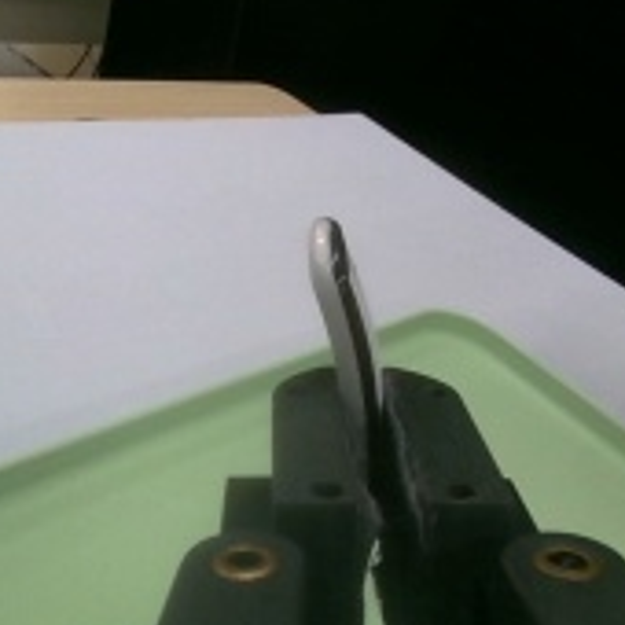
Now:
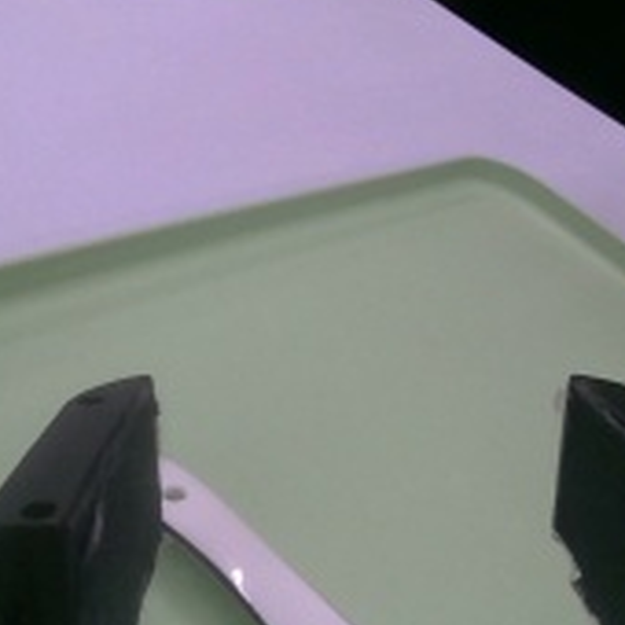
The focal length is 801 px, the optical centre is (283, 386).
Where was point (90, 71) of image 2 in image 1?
[80, 246]
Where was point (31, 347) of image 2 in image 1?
[26, 540]
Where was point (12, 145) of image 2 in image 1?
[10, 331]
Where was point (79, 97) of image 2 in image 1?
[70, 275]
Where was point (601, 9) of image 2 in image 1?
[562, 120]
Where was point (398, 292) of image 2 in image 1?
hidden
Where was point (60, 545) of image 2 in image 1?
on the gripper
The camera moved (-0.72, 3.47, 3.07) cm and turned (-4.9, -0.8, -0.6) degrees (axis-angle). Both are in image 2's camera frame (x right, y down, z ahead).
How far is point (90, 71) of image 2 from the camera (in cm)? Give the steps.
In image 1: (80, 246)
Lens distortion: small
With the camera's turn undone = (80, 246) rotated by (4.9, 0.8, 0.6) degrees = (90, 173)
Parallax in y = 173 - 71 = 102 px
Pixels from centre = 173 - 386 = -213 px
Depth = (focal length · move down - pixels from centre · move ahead) / parallax = (801 · 3.47 - (-213) · 3.07) / 102 = (2779.47 - (-653.91)) / 102 = 3433.38 / 102 = 33.7 cm
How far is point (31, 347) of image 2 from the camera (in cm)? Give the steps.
In image 1: (26, 540)
Lens distortion: small
With the camera's turn undone = (26, 540) rotated by (4.9, 0.8, 0.6) degrees = (40, 467)
Parallax in y = 467 - 347 = 120 px
Pixels from centre = 467 - 386 = 81 px
Depth = (focal length · move down - pixels from centre · move ahead) / parallax = (801 · 3.47 - 81 · 3.07) / 120 = (2779.47 - 248.67) / 120 = 2530.8 / 120 = 21.1 cm
